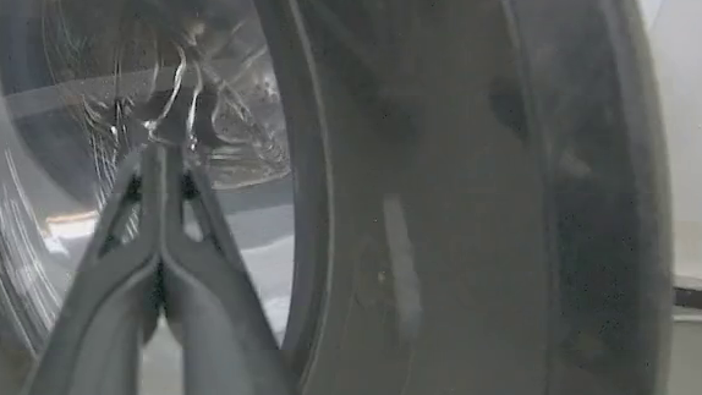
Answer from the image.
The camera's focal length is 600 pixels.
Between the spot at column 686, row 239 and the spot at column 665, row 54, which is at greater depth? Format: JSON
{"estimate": "spot at column 686, row 239"}
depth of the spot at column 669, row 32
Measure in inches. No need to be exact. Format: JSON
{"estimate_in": 41}
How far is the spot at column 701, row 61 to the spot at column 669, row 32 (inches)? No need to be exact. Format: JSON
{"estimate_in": 3}
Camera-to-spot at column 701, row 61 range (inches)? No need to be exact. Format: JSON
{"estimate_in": 42}
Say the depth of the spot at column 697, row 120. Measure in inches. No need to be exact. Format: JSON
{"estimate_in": 44}
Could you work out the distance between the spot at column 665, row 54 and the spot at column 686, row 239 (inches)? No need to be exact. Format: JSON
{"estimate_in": 14}
